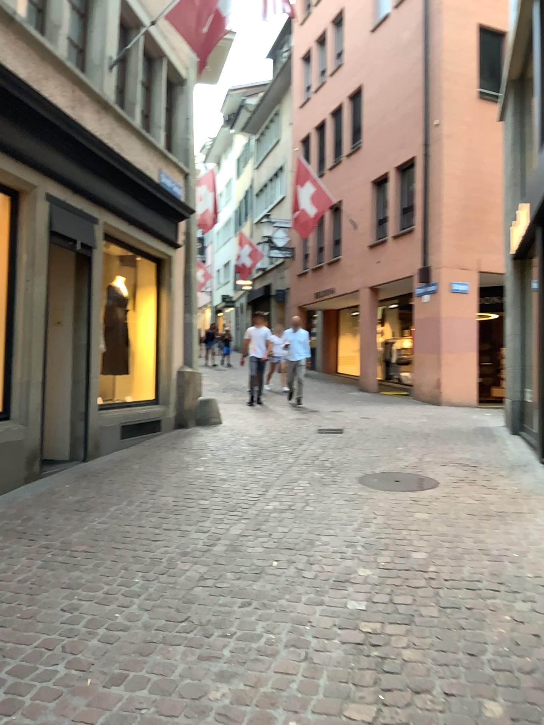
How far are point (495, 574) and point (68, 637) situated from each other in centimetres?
216

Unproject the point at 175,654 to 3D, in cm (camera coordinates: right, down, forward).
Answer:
(-39, 123, 248)

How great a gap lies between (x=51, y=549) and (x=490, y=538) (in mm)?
2705

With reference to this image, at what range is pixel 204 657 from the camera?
246 cm

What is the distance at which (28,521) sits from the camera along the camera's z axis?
4172mm

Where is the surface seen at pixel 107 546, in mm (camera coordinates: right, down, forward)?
(-1005, 1183, 3723)

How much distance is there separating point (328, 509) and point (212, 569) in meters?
1.35

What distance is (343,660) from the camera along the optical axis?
242cm

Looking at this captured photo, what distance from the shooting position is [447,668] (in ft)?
7.71

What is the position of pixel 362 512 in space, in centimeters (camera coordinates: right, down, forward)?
(67, 115, 441)

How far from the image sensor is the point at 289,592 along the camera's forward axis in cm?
308

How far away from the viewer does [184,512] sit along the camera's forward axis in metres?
4.47

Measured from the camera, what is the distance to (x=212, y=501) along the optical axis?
4.77 m

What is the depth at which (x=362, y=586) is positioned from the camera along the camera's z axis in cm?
313

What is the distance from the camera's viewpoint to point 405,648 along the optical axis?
2.50 meters
